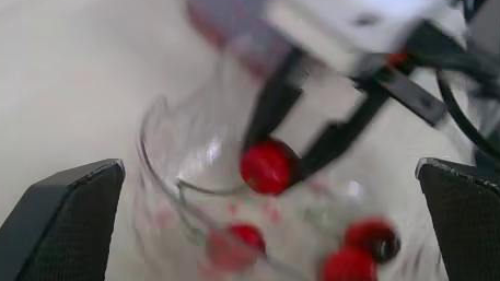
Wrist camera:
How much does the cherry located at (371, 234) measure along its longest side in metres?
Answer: 0.030 metres
